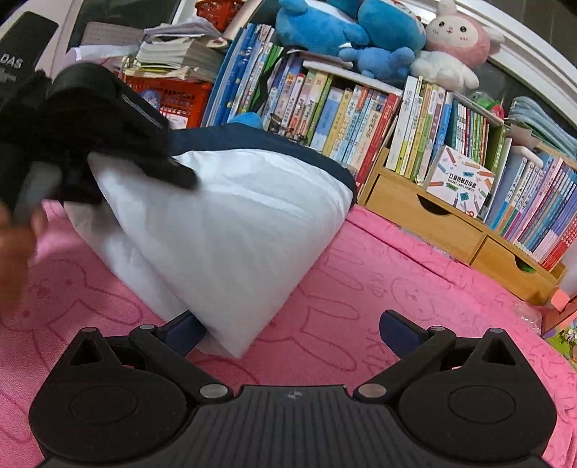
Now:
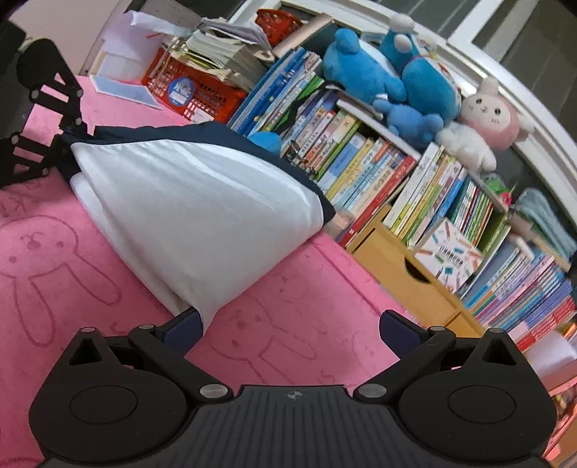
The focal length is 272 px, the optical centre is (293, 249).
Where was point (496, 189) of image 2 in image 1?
[486, 105]
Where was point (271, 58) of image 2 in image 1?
[225, 43]
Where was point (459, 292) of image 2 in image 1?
[480, 215]
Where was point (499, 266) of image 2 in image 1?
[512, 180]
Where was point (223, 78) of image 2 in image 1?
[183, 77]
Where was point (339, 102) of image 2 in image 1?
[305, 63]
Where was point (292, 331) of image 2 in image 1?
[328, 296]
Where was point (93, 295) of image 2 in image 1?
[116, 321]
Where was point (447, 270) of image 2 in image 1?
[463, 196]
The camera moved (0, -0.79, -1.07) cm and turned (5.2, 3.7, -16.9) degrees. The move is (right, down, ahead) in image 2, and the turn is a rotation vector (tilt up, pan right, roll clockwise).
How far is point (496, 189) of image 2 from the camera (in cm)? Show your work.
In image 1: (486, 105)
Lens distortion: too large to triangulate
Estimated depth ~ 46.7 cm
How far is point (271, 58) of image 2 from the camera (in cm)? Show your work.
In image 1: (225, 43)
Lens distortion: too large to triangulate
Estimated depth ~ 46.4 cm
